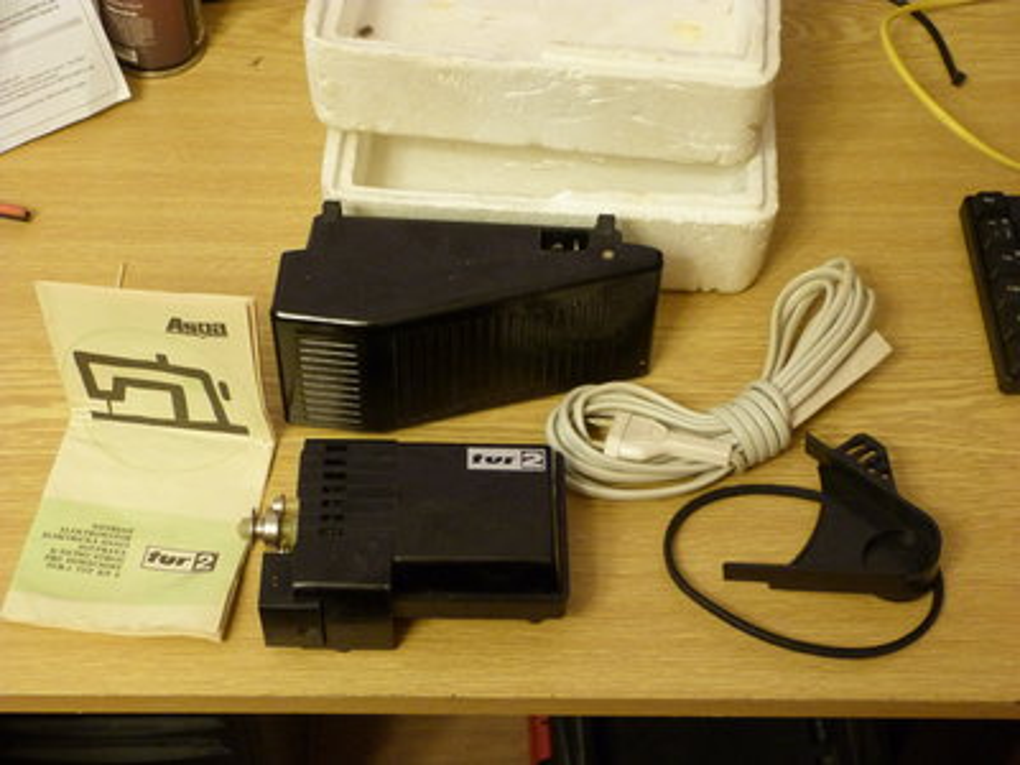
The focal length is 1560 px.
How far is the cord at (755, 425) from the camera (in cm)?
82.7
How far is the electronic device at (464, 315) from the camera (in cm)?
81.6
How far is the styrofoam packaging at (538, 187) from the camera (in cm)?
93.3
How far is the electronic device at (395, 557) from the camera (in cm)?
73.7
